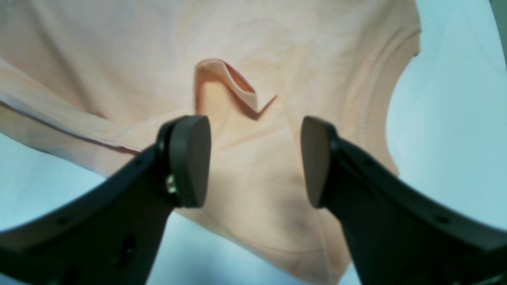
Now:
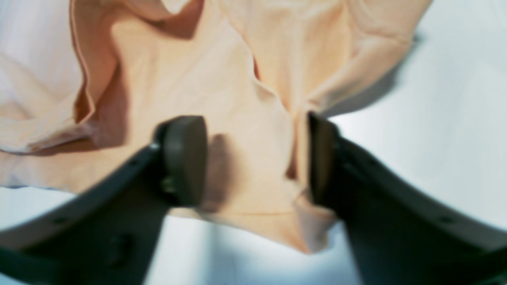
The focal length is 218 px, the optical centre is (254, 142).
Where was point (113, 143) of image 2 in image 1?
hidden
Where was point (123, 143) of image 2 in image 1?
hidden
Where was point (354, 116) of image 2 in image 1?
hidden
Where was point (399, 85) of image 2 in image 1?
hidden
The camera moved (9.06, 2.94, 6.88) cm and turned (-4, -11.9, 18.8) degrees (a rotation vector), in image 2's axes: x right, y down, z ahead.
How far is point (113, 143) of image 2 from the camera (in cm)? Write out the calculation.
In image 1: hidden, so can't triangulate
Depth ≈ 15.7 cm
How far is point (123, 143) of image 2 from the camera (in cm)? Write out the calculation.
In image 1: hidden, so can't triangulate
Depth ≈ 15.6 cm
